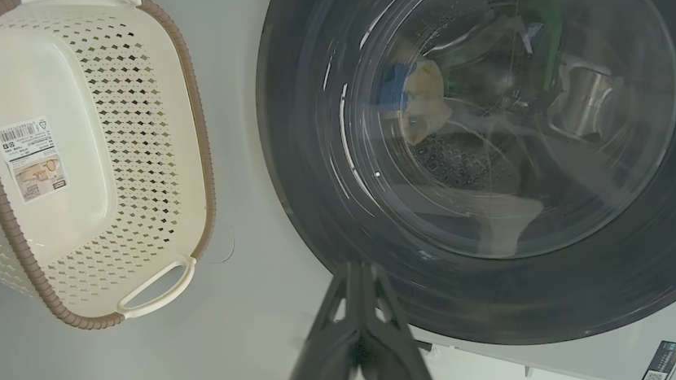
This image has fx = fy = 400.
Input: How far into the scene is the point at 446,278, counting from the camera? Answer in centimetres.
Output: Judging by eye, the point at 446,278 is 44.3 centimeters from the camera.
Input: How far into the scene is the point at 32,360, counting from the camera? Answer in centimetres.
Output: Judging by eye, the point at 32,360 is 46.6 centimeters from the camera.
Input: How far into the scene is the point at 308,264, counting from the camera? Answer in centimetres.
Output: Judging by eye, the point at 308,264 is 50.6 centimeters from the camera.
Input: How far into the scene is the point at 489,336, counting from the camera? Answer in centimetres.
Output: Judging by eye, the point at 489,336 is 41.8 centimeters from the camera.
Input: How far into the scene is the point at 281,41, counting from the camera? Answer in centimetres.
Output: Judging by eye, the point at 281,41 is 39.2 centimeters from the camera.
Input: How far into the scene is the point at 563,325, counting from the camera? Answer in centimetres.
Output: Judging by eye, the point at 563,325 is 38.9 centimeters from the camera.
Input: Is distance camera to the point at 233,290 smaller than 40 centimeters? Return a boolean.
Output: false
